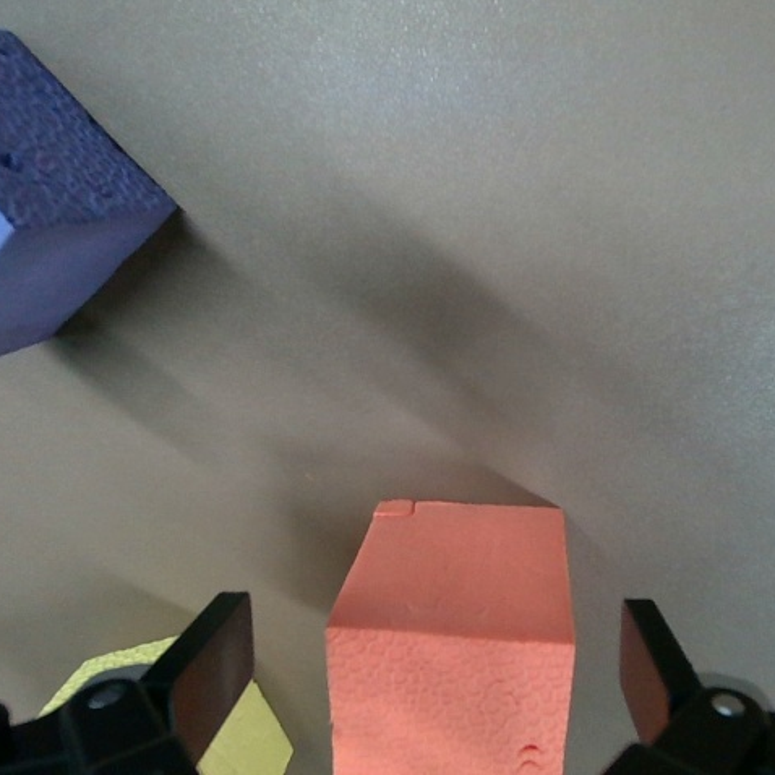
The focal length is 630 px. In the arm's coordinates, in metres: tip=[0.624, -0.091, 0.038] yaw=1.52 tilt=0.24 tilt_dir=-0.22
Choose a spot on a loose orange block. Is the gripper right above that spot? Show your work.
Loose orange block: at (451, 637)
Where the gripper would land: (437, 630)
Gap right in the picture ≈ 0.005 m
Gap up in the picture ≈ 0.009 m
Picture right, in the arm's axes = (cos(yaw), sin(yaw)) = (cos(1.52), sin(1.52)) = (0.051, 0.999)
Picture up, in the arm's axes = (-sin(yaw), cos(yaw)) = (-0.999, 0.051)
Move = gap right · picture right + gap up · picture up = 0.005 · (0.051, 0.999) + 0.009 · (-0.999, 0.051) = (-0.009, 0.005) m
Goal = tip + move = (0.624, -0.091) + (-0.009, 0.005) = (0.615, -0.086) m
Length of the move = √((-0.009)² + 0.005²) = 0.010 m
Lined up (within 0.02 m)? 0.010 < 0.02, so yes
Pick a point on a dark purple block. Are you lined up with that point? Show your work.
Dark purple block: at (36, 239)
Where the gripper would land: (437, 630)
Gap right in the picture ≈ -0.079 m
Gap up in the picture ≈ 0.101 m
Picture right, in the arm's axes = (cos(yaw), sin(yaw)) = (cos(1.52), sin(1.52)) = (0.051, 0.999)
Picture up, in the arm's axes = (-sin(yaw), cos(yaw)) = (-0.999, 0.051)
Move = gap right · picture right + gap up · picture up = -0.079 · (0.051, 0.999) + 0.101 · (-0.999, 0.051) = (-0.105, -0.074) m
Goal = tip + move = (0.624, -0.091) + (-0.105, -0.074) = (0.519, -0.165) m
Length of the move = √((-0.105)² + (-0.074)²) = 0.128 m
Lined up (within 0.02 m)? 0.128 ≥ 0.02, so no
